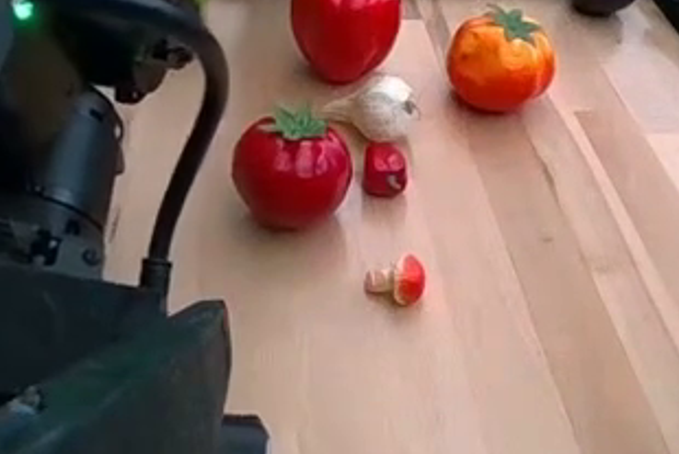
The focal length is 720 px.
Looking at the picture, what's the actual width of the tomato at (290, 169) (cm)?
About 6.9 cm.
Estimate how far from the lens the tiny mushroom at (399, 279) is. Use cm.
About 41.2 cm.
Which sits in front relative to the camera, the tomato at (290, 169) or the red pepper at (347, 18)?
The tomato.
